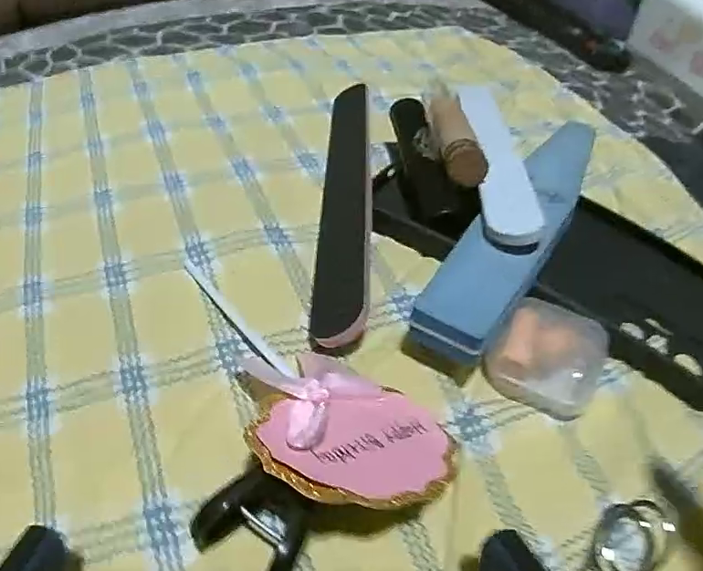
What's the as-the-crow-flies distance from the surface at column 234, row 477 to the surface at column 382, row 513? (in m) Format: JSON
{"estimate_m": 0.038}

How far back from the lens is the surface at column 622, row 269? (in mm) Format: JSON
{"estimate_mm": 212}

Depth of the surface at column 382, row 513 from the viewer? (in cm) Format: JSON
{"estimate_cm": 13.0}

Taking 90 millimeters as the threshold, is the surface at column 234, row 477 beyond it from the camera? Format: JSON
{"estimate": true}

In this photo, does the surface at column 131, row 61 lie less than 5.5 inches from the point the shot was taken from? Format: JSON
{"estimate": false}

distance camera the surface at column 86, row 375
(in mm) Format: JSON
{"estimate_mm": 148}

